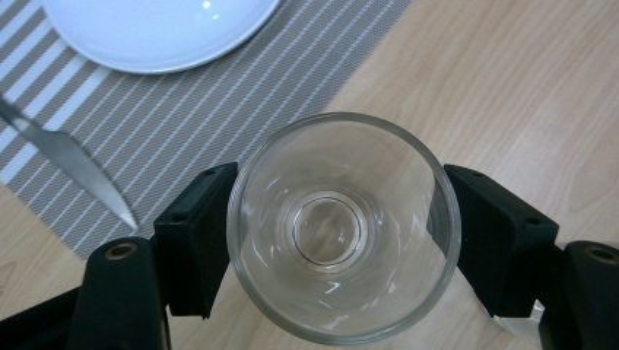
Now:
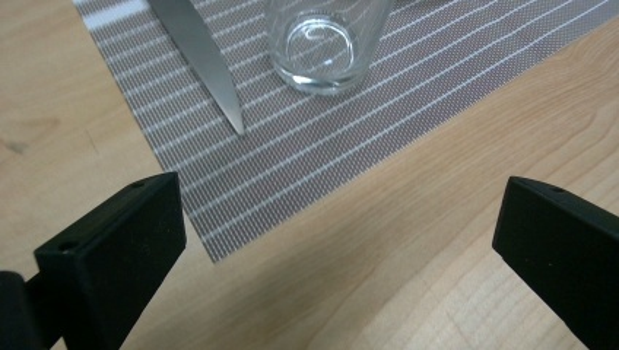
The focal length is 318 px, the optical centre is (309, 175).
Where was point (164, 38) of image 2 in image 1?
[59, 171]
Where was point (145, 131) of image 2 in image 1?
[74, 248]
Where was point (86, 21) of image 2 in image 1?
[1, 177]
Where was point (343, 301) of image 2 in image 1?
[237, 321]
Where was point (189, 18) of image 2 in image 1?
[70, 148]
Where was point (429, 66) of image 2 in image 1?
[260, 117]
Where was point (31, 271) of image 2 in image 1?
out of view
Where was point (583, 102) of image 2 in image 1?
[390, 102]
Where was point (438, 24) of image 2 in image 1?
[260, 73]
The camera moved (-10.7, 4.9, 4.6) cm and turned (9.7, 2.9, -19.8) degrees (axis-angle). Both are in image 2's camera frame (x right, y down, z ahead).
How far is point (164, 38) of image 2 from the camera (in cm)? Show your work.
Match in image 1: (59, 171)
Lens distortion: small
With the camera's turn undone = (59, 171) rotated by (-9.7, -2.9, 19.8) degrees = (43, 135)
Shift in x = 43 − 164 = -121 px
Pixels from centre = 43 − 309 = -266 px
Depth = (focal length × move right − pixels from centre × move ahead) ÷ shift = (318 × (-10.7) − (-266) × 4.6) ÷ (-121) = (-3402.6 − (-1223.6)) ÷ (-121) = -2179 ÷ (-121) = 18.0 cm
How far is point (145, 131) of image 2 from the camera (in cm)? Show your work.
Match in image 1: (74, 248)
Lens distortion: small
With the camera's turn undone = (74, 248) rotated by (-9.7, -2.9, 19.8) degrees = (19, 215)
Shift in x = 19 − 145 = -126 px
Pixels from centre = 19 − 309 = -290 px
Depth = (focal length × move right − pixels from centre × move ahead) ÷ shift = (318 × (-10.7) − (-290) × 4.6) ÷ (-126) = (-3402.6 − (-1334)) ÷ (-126) = -2068.6 ÷ (-126) = 16.4 cm
